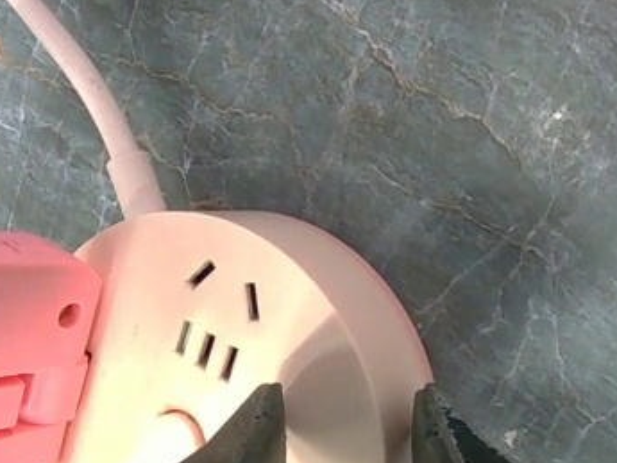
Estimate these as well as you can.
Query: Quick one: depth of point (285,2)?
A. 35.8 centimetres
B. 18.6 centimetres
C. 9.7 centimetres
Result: B. 18.6 centimetres
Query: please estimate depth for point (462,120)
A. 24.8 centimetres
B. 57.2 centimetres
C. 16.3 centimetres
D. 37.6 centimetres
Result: C. 16.3 centimetres
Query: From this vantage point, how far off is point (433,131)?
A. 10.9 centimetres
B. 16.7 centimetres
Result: B. 16.7 centimetres
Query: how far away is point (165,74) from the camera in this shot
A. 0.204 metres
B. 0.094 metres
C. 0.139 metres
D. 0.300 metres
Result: A. 0.204 metres
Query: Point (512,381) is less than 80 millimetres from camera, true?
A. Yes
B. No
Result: B. No
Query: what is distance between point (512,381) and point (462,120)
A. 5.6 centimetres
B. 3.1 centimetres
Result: A. 5.6 centimetres
